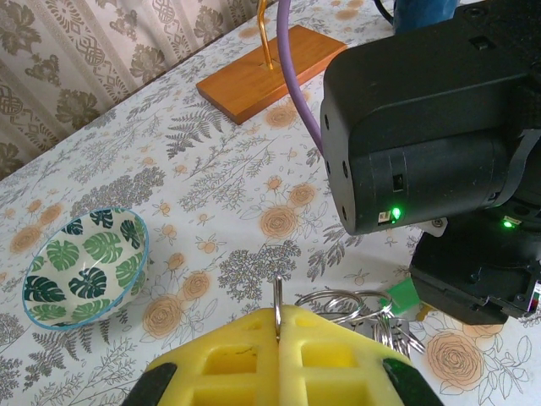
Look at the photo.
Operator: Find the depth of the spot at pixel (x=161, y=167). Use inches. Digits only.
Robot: 17.5
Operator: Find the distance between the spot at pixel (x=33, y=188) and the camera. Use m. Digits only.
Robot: 0.474
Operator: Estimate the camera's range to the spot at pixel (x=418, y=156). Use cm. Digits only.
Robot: 10.6
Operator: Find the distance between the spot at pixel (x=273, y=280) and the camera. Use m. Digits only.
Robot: 0.314
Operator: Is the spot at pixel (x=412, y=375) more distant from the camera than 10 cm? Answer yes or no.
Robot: no
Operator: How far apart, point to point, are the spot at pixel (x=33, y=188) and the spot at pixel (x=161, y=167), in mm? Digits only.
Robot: 201
